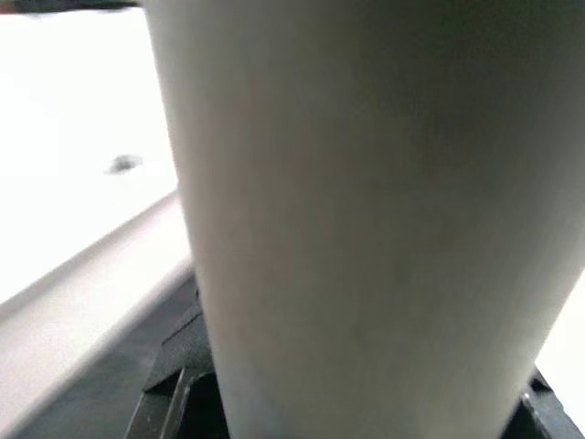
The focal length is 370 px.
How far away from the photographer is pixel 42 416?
193 millimetres

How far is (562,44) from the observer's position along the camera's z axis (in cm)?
3.9

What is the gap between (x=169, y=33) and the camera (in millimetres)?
45

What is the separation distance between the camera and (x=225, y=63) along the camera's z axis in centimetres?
4.4

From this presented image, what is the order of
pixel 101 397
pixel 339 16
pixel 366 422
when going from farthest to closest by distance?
1. pixel 101 397
2. pixel 366 422
3. pixel 339 16

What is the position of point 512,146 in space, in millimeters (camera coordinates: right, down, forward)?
(26, -8, 44)

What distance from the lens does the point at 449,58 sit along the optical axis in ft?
0.132

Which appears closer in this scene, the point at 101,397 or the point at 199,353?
the point at 199,353

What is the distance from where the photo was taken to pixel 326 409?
59 mm

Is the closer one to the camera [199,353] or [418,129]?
[418,129]

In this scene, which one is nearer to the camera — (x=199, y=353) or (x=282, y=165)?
(x=282, y=165)

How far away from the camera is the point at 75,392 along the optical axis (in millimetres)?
205

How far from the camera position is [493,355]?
5.5cm

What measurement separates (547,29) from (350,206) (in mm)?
28

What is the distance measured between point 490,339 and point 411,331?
12 millimetres

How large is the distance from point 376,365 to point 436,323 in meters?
0.011

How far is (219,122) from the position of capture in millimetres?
47

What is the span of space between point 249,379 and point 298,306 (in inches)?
0.69

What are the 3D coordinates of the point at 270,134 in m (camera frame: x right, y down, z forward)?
(-0.003, -0.010, 0.045)

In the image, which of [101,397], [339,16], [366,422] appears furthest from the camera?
[101,397]

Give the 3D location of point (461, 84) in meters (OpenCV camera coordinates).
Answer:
(0.019, -0.015, 0.042)

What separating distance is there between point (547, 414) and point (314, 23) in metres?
0.071
